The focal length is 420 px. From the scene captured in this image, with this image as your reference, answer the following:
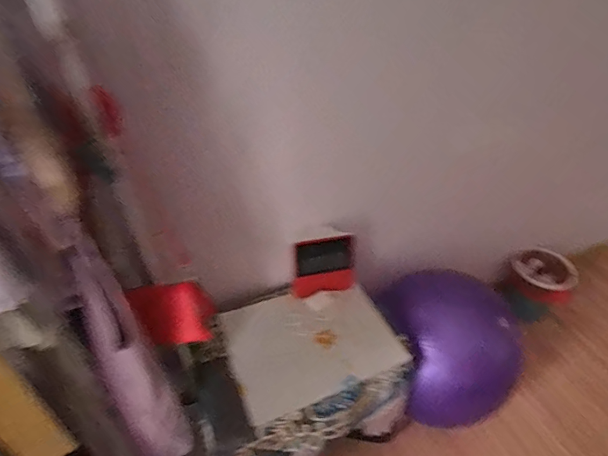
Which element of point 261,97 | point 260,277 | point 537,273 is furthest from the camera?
point 537,273

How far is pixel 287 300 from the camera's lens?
4.193 ft

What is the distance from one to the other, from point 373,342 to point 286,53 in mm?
779

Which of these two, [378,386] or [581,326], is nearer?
[378,386]

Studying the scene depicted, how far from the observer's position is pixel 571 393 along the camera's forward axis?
1774 millimetres

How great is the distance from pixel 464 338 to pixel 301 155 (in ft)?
2.835

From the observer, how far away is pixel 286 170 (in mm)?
1193

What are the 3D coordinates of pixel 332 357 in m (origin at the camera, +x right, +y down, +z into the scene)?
(0.079, 0.354, 1.143)

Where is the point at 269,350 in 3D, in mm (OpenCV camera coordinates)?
(-93, 332, 1153)

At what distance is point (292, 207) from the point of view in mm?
1272

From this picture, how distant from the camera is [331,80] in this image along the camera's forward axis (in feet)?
3.478

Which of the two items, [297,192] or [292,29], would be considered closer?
[292,29]

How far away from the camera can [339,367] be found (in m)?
1.119

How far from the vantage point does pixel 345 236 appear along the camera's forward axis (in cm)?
132.0

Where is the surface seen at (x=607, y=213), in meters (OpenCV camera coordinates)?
(1.457, -0.069, 1.894)

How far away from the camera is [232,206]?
46.43 inches

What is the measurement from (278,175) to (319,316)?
1.413ft

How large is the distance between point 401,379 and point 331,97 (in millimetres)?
779

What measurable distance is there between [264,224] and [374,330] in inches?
17.43

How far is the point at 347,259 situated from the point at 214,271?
418mm

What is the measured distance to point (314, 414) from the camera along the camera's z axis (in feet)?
3.421

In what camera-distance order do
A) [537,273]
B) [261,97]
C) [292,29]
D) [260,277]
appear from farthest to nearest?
[537,273]
[260,277]
[261,97]
[292,29]

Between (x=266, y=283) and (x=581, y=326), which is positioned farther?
(x=581, y=326)
